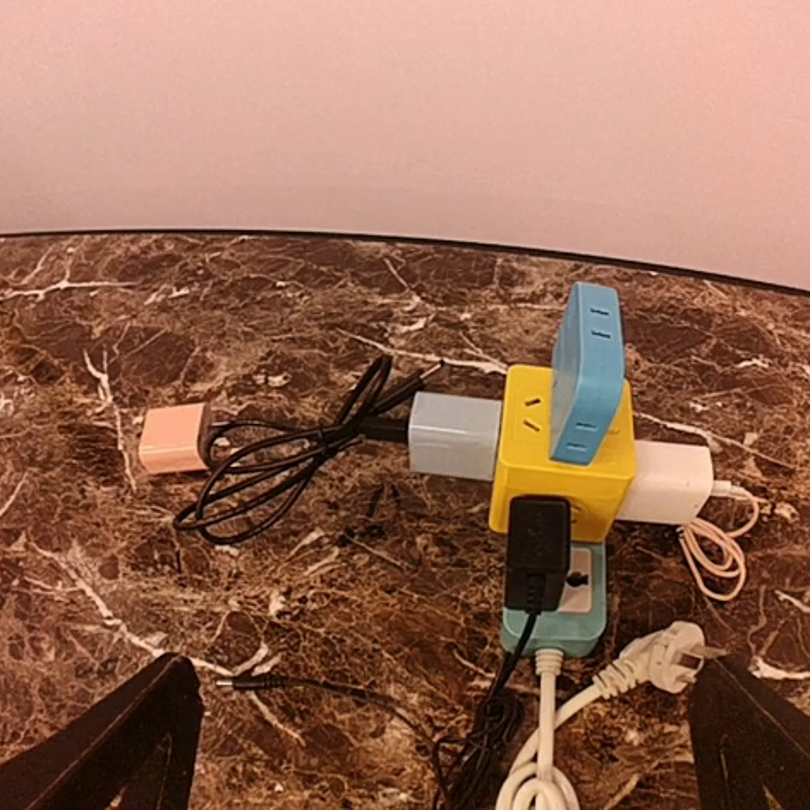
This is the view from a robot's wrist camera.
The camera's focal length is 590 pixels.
[request] Suppose the yellow block located at (596, 488) gets flicked horizontally so it crosses the whole picture before leaving. Does it go right or left?
1. right 2. left
[reply] 2
[request] If the teal adapter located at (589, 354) slid straight away from the gripper, which way would it move across this image, left or right?
1. right 2. left
[reply] 1
[request] Gust hitting the yellow block located at (596, 488) on its centre-facing side: would it move left or right in the photo?
1. right 2. left
[reply] 1
